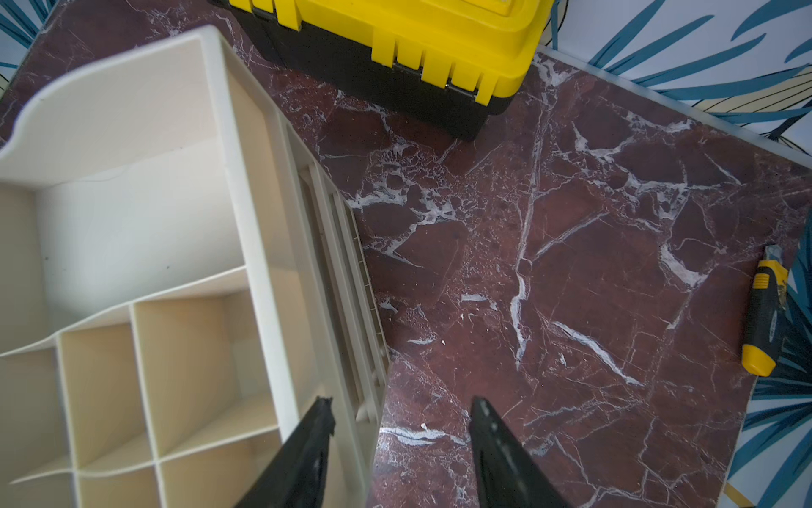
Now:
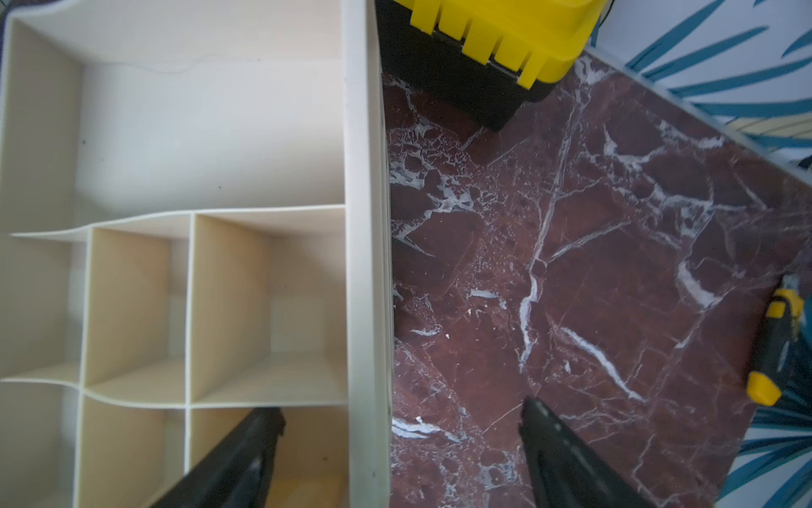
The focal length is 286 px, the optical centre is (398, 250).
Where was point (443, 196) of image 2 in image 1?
[426, 208]
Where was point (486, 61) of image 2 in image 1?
[444, 85]
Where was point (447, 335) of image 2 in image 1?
[443, 342]
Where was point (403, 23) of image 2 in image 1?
[365, 59]
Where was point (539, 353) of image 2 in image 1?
[533, 349]
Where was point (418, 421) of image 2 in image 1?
[423, 428]
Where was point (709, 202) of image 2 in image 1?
[684, 184]
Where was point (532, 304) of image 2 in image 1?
[521, 302]
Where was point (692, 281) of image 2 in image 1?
[675, 262]
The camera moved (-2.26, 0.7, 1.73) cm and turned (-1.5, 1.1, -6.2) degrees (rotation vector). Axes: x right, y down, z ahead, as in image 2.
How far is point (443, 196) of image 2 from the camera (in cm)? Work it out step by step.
Match in image 1: (426, 208)
Lens distortion: small
Without the rotation = (426, 208) rotated by (1.5, -1.1, 6.2) degrees = (425, 203)
Disparity in x = 425 − 443 = -18 px
Pixels from centre = 425 − 398 = 27 px
Depth = (focal length × move right − pixels from centre × move ahead) ÷ disparity = (286 × (-2.26) − 27 × 1.73) ÷ (-18) = (-646.36 − 46.71) ÷ (-18) = -693.07 ÷ (-18) = 38.5 cm
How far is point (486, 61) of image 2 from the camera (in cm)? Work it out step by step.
Match in image 1: (444, 85)
Lens distortion: small, but non-square pixels can throw off triangulation
Estimated depth ≈ 25.0 cm
